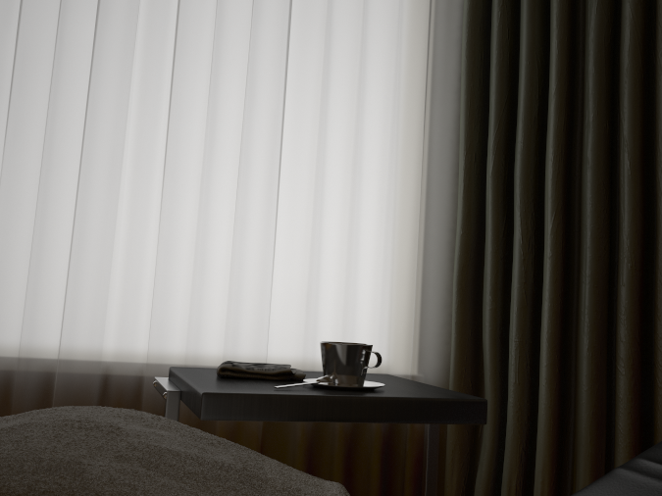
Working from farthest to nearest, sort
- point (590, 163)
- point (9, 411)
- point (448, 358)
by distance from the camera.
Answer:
point (448, 358) > point (9, 411) > point (590, 163)

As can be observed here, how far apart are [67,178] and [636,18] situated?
5.34ft

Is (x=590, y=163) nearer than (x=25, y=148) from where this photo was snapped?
Yes

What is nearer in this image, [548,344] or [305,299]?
[548,344]

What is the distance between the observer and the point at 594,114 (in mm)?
2253

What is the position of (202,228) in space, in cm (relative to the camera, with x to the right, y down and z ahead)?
(-37, -6, 248)

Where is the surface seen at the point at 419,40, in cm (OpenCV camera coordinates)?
(27, -64, 265)

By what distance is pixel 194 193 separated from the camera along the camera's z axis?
2.53m

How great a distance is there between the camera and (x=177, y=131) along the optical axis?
250 centimetres

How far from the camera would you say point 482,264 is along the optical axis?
2514 millimetres

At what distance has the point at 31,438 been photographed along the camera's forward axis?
0.90 meters

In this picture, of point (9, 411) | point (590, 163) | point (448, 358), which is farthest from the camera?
point (448, 358)

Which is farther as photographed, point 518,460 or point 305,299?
point 305,299

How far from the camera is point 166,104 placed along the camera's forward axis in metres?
2.54

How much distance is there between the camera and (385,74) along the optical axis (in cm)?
262

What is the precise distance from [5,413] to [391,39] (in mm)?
1539

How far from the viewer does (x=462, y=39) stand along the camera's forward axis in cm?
255

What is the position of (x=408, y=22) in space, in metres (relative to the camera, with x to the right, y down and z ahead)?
(0.24, -0.70, 2.64)

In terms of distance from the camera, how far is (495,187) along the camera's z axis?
2421 mm

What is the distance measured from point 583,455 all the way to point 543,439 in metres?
0.10

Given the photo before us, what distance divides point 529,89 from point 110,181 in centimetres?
121

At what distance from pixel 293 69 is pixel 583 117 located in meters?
0.86

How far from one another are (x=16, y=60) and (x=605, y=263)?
1713 millimetres
